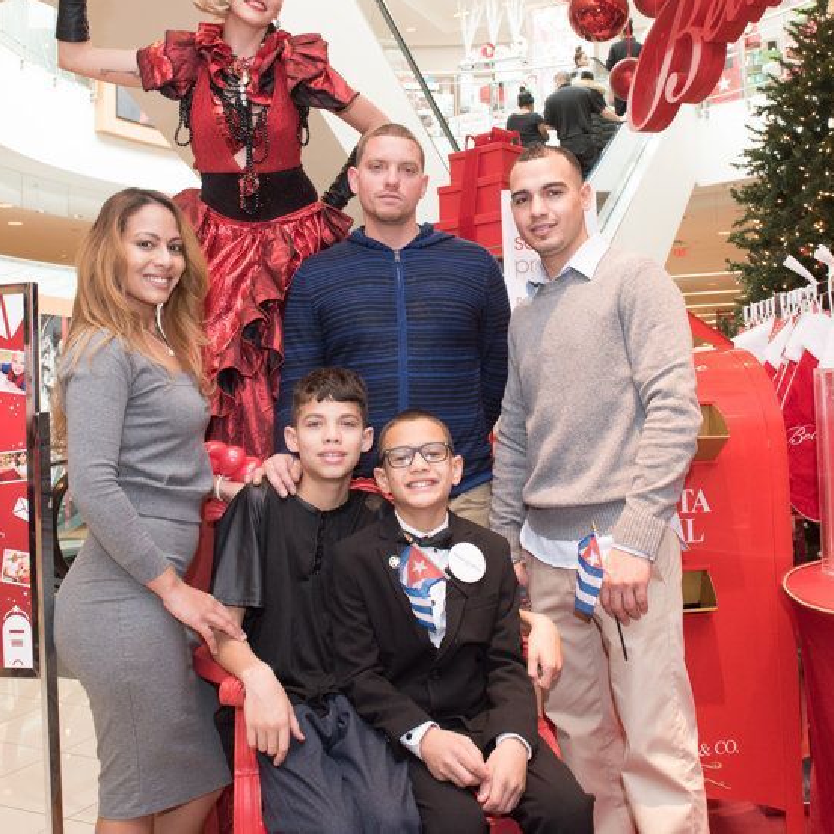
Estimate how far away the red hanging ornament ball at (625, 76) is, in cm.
629.5
